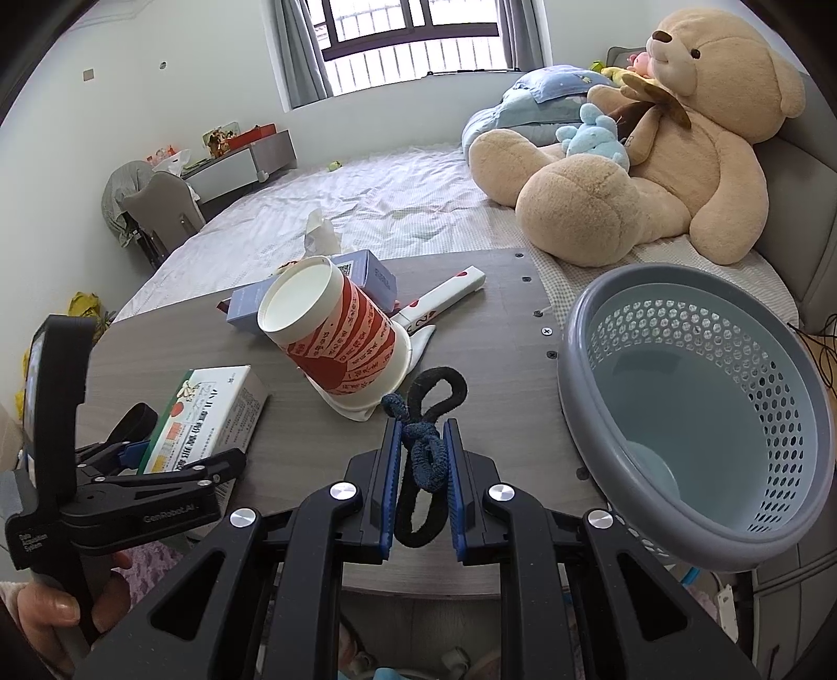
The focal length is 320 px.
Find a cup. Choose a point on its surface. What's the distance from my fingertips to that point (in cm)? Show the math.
Where the fingertips would meet: at (422, 446), depth: about 12.9 cm
Cup: at (318, 317), depth: about 15.1 cm
Forward = object depth - fingertip depth = 15.1 - 12.9 = 2.2 cm
Right of the fingertips: about -5.1 cm
Down from the fingertips: about -5.6 cm
Total distance = sqrt(forward^2 + right^2 + down^2) = sqrt(2.2^2 + (-5.1)^2 + (-5.6)^2) = 7.9 cm
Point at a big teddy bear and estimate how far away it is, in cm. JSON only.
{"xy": [576, 216], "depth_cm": 35.4}
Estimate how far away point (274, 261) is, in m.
0.645
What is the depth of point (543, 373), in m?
0.208
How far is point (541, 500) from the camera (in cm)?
15.0
